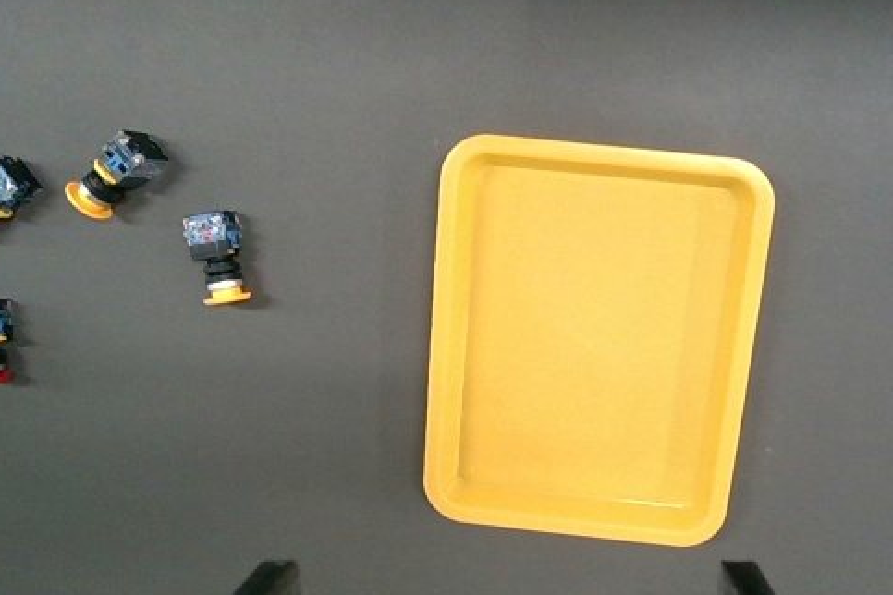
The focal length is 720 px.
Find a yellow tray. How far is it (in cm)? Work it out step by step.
Location: (601, 268)
Edge pixels: (571, 532), (612, 146)
Size in the image = √((612 - 571)² + (532 - 146)²) = 388 px
True size ≈ 33.5 cm
Distance = focal length × true size / size in the image = 720 × 33.5 / 388 = 62.2 cm
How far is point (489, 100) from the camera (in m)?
0.59
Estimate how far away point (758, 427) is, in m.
0.63
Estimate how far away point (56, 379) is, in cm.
66.9
